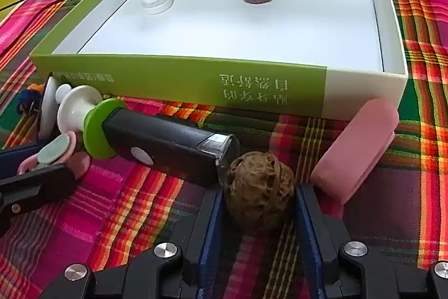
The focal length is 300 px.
Prompt: Which way, right or left, would the pink block at (356,156) travel in the picture if someone kicked it straight away from the brown walnut?
Response: right

Prompt: After turning the image a quarter turn counterclockwise, would the pink block at (356,156) sit below or above the brown walnut?
Response: above

